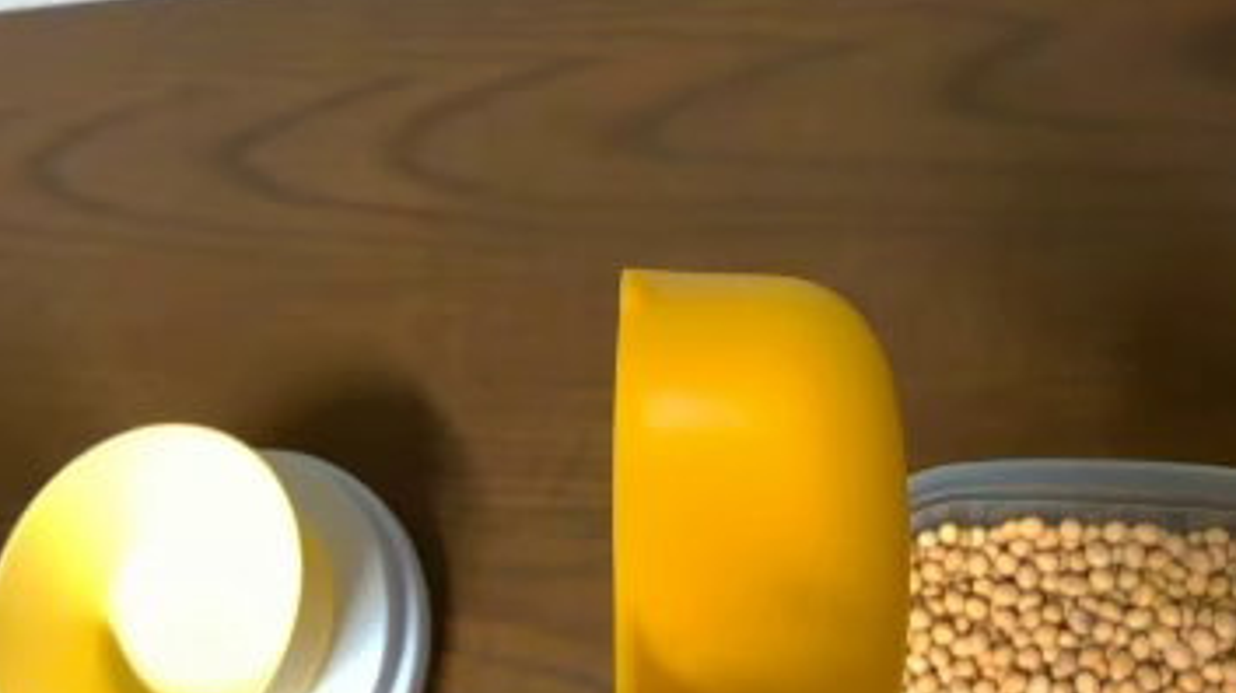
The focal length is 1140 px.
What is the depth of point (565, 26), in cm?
51.0
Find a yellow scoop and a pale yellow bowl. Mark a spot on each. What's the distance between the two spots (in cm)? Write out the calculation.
Yellow scoop: pixel (758, 414), depth ≈ 10.8 cm
Pale yellow bowl: pixel (159, 617), depth ≈ 41.1 cm
Gap in the image plane ≈ 18.3 cm
Depth gap = 41.1 - 10.8 = 30.3 cm
Straight-line distance = √(gap in the image plane² + depth gap²) = √(18.3² + 30.3²) = 35.4 cm
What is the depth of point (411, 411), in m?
0.464
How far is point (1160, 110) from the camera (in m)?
0.428
